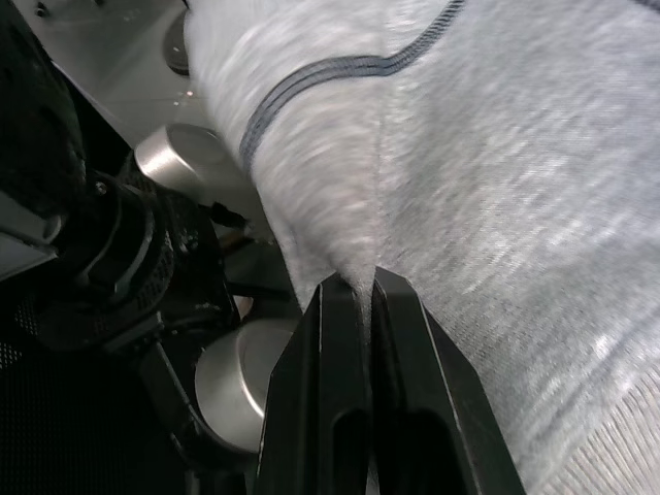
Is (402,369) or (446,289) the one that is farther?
(446,289)

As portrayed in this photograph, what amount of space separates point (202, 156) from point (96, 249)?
17.8 cm

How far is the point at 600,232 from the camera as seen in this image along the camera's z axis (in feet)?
0.305

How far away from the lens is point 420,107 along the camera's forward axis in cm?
12.1

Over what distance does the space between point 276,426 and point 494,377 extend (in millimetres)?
48

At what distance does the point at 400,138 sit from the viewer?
0.384 feet

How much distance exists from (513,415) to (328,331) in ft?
0.139

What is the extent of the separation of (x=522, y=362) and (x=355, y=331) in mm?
39

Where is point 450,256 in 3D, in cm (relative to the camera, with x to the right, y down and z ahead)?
(3.1, 0.2, 10.0)

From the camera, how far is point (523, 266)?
92 mm

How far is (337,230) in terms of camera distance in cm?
8.5

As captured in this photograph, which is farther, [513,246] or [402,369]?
[513,246]

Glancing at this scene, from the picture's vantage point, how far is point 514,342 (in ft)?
0.280

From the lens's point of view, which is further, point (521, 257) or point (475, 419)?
point (521, 257)

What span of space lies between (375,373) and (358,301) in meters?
0.014

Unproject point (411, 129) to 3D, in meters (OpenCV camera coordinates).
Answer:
(0.025, -0.034, 0.118)

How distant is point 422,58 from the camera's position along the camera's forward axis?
12.7cm

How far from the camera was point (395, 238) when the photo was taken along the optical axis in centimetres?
10.8

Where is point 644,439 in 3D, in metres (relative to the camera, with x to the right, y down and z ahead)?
(0.061, 0.037, 0.078)

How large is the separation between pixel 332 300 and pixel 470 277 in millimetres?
38

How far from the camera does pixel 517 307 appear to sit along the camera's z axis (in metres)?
0.089
